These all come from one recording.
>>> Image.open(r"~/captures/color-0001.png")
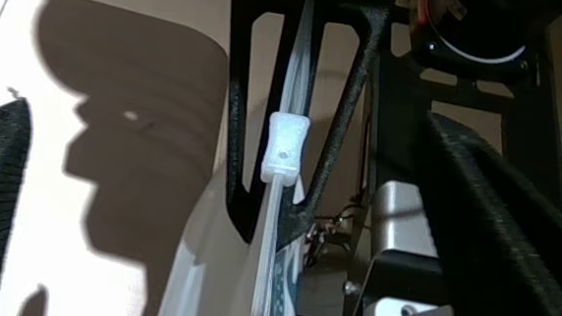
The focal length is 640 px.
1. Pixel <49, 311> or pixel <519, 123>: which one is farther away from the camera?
pixel <519, 123>
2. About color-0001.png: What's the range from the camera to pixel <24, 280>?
~28.3 centimeters
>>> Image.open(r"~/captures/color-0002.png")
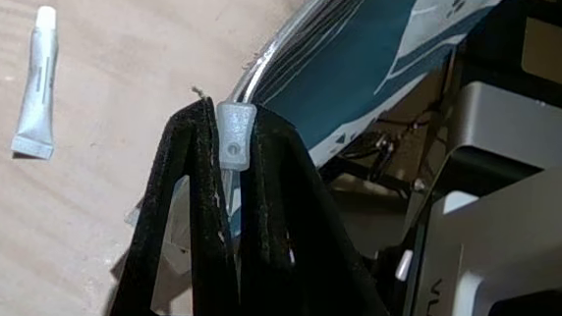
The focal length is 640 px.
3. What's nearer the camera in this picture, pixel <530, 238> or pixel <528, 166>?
pixel <530, 238>
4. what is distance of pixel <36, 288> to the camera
~25.8 centimeters
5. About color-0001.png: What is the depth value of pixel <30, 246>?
~29.0 centimeters
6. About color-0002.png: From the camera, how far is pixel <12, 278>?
~25.6 centimeters
